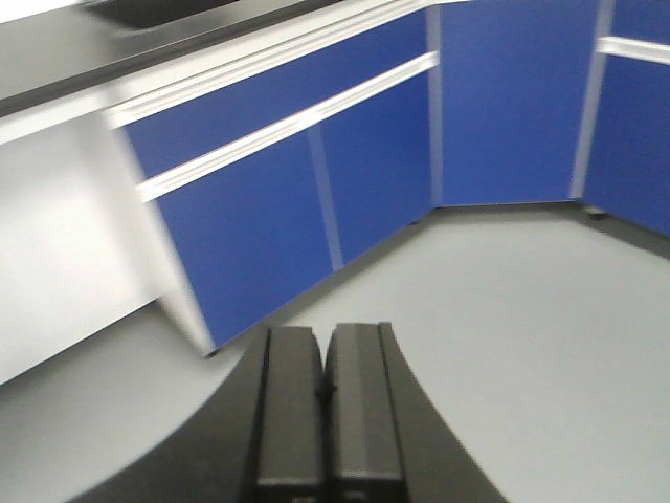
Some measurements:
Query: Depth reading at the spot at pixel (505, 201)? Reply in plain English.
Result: The photo places the spot at pixel (505, 201) at a depth of 1.54 meters.
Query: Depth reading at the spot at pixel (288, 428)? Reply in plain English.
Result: The photo places the spot at pixel (288, 428) at a depth of 0.09 meters.
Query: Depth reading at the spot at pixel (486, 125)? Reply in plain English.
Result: The photo places the spot at pixel (486, 125) at a depth of 1.39 meters.
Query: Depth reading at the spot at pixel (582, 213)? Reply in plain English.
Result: The photo places the spot at pixel (582, 213) at a depth of 1.54 meters.
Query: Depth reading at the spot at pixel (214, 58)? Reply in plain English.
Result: The photo places the spot at pixel (214, 58) at a depth of 0.90 meters.
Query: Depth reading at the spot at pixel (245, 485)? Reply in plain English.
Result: The photo places the spot at pixel (245, 485) at a depth of 0.07 meters.
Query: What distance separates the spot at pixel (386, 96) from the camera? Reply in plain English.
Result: Measured from the camera, the spot at pixel (386, 96) is 1.24 meters away.
